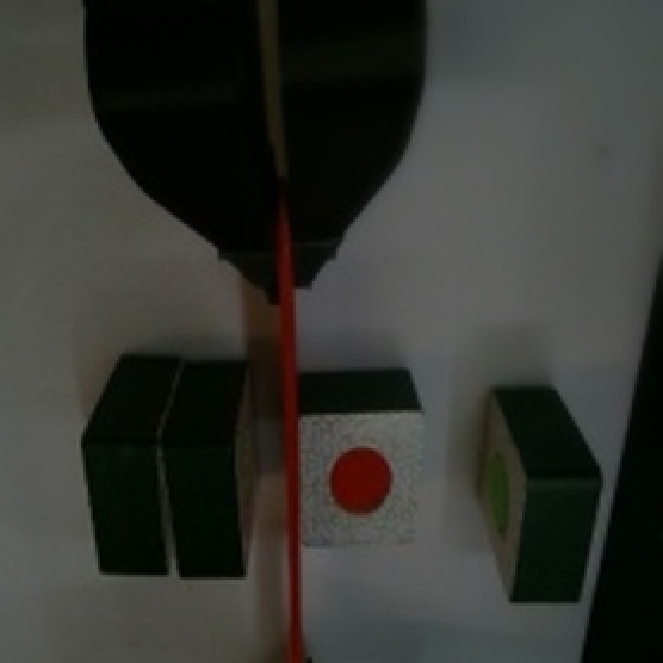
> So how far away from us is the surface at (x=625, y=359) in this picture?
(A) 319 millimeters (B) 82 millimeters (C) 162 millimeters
C
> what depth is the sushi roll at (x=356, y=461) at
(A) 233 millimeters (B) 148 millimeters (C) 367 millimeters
B
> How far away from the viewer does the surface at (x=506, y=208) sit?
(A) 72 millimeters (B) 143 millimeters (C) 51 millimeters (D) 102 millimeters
B
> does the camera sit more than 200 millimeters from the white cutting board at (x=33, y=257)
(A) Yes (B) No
B
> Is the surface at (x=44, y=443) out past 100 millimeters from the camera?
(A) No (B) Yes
B
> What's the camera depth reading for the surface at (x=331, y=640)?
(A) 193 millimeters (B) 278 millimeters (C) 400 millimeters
A
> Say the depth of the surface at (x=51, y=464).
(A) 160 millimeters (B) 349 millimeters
A
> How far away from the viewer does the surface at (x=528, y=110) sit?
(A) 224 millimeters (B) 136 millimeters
B
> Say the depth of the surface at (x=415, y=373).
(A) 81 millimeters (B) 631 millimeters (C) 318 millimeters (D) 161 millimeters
D
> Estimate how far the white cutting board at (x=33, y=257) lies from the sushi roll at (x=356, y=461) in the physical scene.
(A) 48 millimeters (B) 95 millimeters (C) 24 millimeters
B
